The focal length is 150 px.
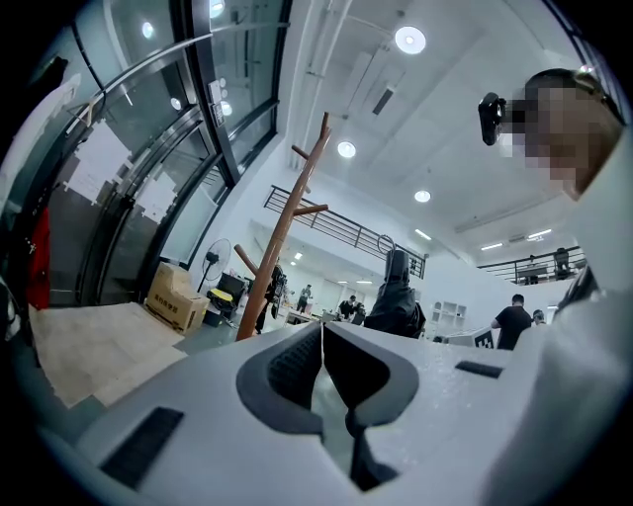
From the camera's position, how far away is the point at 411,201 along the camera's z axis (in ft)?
15.583

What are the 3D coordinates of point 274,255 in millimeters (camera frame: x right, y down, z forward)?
(-99, 9, 332)

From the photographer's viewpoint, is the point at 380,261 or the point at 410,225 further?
the point at 410,225

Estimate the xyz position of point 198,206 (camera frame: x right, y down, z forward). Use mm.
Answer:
(-1923, -735, 1969)

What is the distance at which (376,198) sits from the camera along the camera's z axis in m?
5.257

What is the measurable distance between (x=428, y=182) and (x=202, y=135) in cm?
560.2

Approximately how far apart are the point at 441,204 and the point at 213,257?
6730 millimetres

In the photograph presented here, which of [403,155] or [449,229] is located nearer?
[403,155]

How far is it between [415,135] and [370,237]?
3220 mm

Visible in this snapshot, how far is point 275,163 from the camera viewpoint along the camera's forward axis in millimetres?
3516

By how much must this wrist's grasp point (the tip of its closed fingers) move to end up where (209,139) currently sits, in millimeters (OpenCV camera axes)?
(-1468, -1560, 1345)

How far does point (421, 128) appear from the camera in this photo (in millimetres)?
2613

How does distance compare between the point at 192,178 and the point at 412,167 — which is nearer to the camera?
the point at 192,178

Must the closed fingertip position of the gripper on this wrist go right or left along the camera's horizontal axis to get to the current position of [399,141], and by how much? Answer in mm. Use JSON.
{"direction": "right", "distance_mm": 2162}

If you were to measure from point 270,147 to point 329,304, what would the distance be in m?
7.097

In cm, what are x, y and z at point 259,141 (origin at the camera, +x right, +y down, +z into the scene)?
(-137.0, -258.9, 291.3)

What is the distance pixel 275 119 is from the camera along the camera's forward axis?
275.1 cm

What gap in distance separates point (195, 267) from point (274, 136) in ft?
11.365

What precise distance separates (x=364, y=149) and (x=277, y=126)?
248.1 cm

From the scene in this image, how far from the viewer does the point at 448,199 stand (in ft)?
13.031

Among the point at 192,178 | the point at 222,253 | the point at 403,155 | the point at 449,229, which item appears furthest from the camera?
the point at 449,229

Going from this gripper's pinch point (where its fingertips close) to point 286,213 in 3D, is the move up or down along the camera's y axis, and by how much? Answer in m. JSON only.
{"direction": "up", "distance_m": 0.147}

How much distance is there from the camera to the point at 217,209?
8.204ft

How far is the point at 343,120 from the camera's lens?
315.2 centimetres

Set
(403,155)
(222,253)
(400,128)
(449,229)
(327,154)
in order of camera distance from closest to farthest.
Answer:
(222,253)
(400,128)
(403,155)
(327,154)
(449,229)

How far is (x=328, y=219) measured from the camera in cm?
446.0

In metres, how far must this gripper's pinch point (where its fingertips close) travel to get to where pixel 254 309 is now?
0.246
